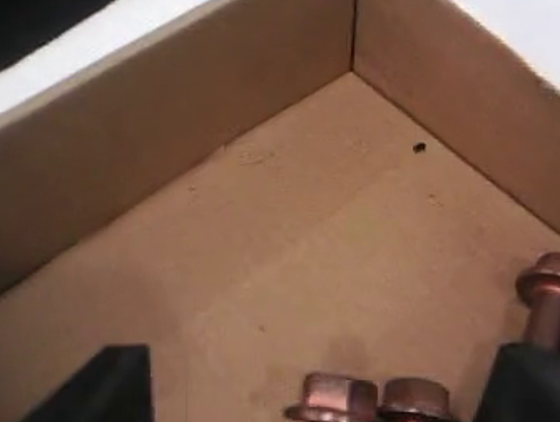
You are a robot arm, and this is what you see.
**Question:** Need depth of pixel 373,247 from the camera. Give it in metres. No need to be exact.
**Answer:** 0.22 metres, roughly.

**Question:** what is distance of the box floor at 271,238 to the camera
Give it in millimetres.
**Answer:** About 221 millimetres from the camera.

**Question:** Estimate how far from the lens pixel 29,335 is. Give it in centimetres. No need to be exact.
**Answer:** Somewhere near 21 centimetres.

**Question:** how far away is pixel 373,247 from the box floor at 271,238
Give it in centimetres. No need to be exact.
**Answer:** roughly 3 centimetres

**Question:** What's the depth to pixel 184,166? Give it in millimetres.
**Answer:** 231 millimetres.

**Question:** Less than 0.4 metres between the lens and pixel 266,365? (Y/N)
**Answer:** Y

